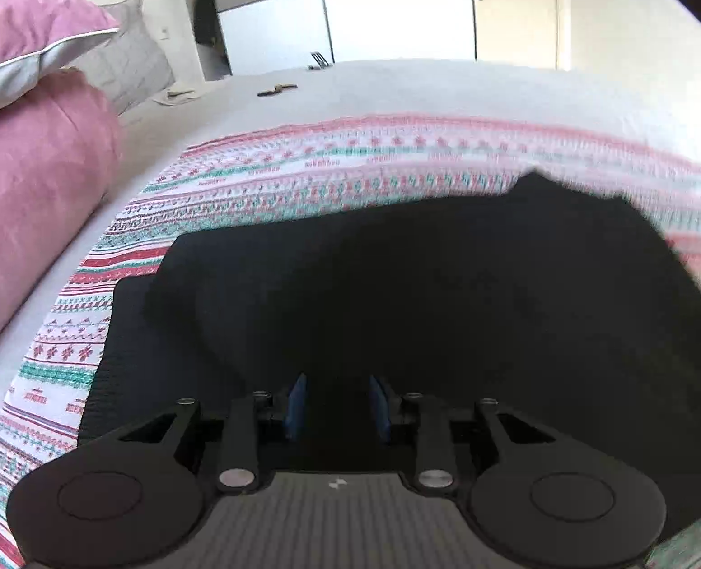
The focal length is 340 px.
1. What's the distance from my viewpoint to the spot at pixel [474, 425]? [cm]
Approximately 8.6 cm.
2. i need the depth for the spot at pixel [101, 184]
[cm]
Approximately 35.2 cm.
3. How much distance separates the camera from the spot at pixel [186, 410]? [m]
Approximately 0.086 m.
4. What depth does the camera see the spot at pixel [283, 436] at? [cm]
Approximately 9.2 cm.
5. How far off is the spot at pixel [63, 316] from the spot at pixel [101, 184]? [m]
Approximately 0.208 m.
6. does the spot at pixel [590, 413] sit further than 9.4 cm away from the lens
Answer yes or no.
Yes.
